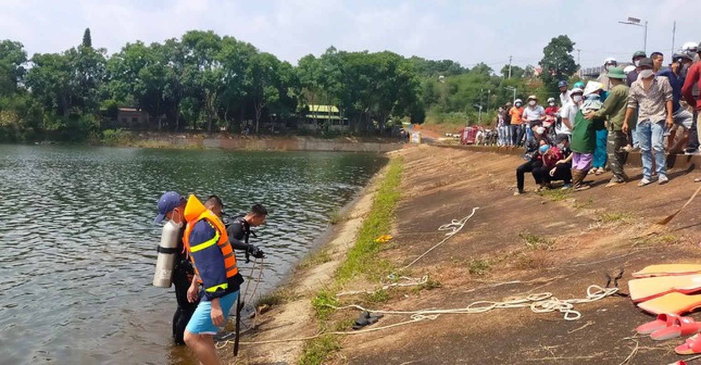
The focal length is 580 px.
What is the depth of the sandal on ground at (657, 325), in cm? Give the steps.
Endpoints: (636, 332), (677, 314)
Physical size ≈ 39.9 cm
Size in the image = √((677 − 636)² + (332 − 314)²) = 45 px
Depth = focal length × physical size / size in the image = 580 × 39.9 / 45 = 514.3 cm
